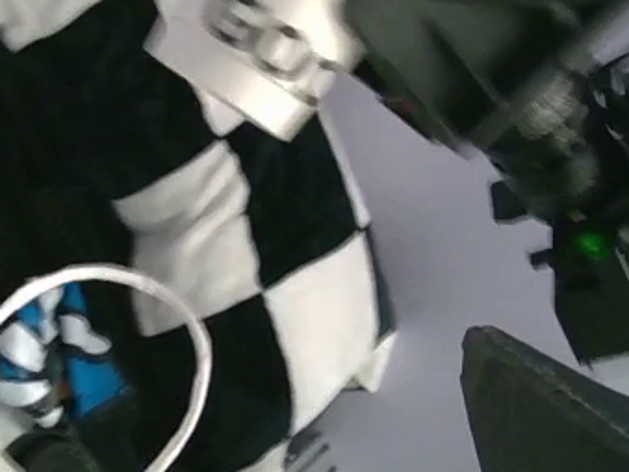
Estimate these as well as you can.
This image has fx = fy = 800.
Q: distance between the spot at [258, 387] and the spot at [414, 101] in mm? A rough figure will do. Digits only. -> 437
the depth at the spot at [80, 196] in mm? A rough figure will do. Digits only. -> 640
Estimate, in the real 3D scene, the distance from the spot at [158, 335] to the spot at [540, 212]. In mm, please. A rough figure will do. Digits only. -> 375
please estimate depth for the spot at [405, 25]
In mm, please. A rough figure will do. Digits only. -> 290
In this picture, how far from the camera is the spot at [540, 212] in mm? A rough figure will do. Digits only. -> 421
How far into the scene is the spot at [99, 257], counting from the camera in mm? A rough figure will do. Digits only. -> 651
From the camera's viewpoint, is the spot at [414, 101] closer in than the spot at [258, 387]? Answer yes or no. -> yes
